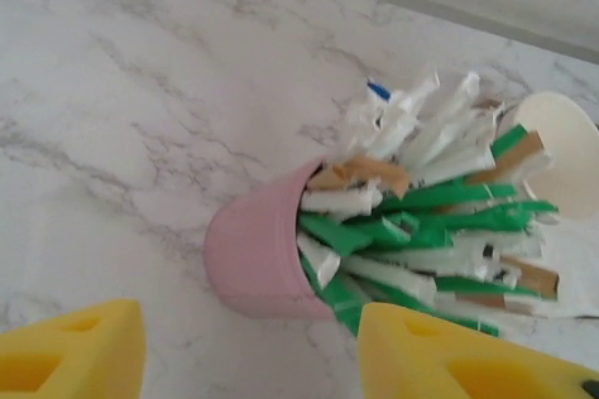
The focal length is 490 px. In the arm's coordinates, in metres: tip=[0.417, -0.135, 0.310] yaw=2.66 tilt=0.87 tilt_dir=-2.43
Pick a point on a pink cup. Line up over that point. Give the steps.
Pink cup: at (254, 270)
Going straight down, the gripper lands at: (90, 317)
Error right in the image ≈ 0.088 m
Error up in the image ≈ 0.032 m
Image right, in the arm's axes = (cos(yaw), sin(yaw)) = (cos(2.66), sin(2.66)) = (-0.886, 0.463)
Image up, in the arm's axes = (-sin(yaw), cos(yaw)) = (-0.463, -0.886)
Move = error right × image right + error up × image up = 0.088 × (-0.886, 0.463) + 0.032 × (-0.463, -0.886) = (-0.093, 0.012) m
Goal = tip + move = (0.417, -0.135) + (-0.093, 0.012) = (0.324, -0.123) m
Length of the move = √((-0.093)² + 0.012²) = 0.094 m
Already lined up (within 0.02 m)? 0.094 ≥ 0.02, so no
